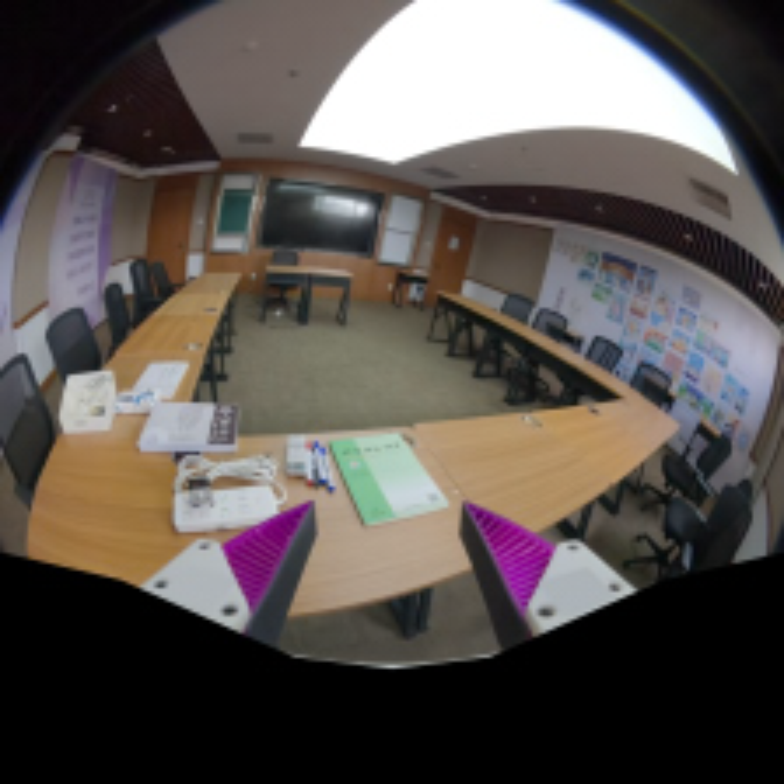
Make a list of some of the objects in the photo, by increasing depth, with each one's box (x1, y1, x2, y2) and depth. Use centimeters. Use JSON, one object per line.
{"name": "white power strip", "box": [172, 486, 280, 532], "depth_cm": 52.1}
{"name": "white book", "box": [136, 402, 238, 452], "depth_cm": 65.6}
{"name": "green notebook", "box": [329, 434, 448, 525], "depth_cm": 70.1}
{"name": "white book", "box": [133, 360, 189, 399], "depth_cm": 85.9}
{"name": "black office chair", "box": [150, 262, 186, 301], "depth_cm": 239.4}
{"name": "black office chair", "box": [556, 336, 623, 406], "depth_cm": 297.9}
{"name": "black office chair", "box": [504, 308, 567, 406], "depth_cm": 350.8}
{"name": "wooden door", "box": [147, 175, 200, 284], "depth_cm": 351.4}
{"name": "black office chair", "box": [262, 248, 301, 308], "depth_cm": 429.3}
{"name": "black office chair", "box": [472, 294, 536, 378], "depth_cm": 433.9}
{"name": "black television screen", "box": [259, 178, 385, 256], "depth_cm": 467.5}
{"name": "whiteboard", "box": [378, 231, 413, 266], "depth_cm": 580.6}
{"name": "wooden door", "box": [424, 206, 476, 308], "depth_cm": 624.9}

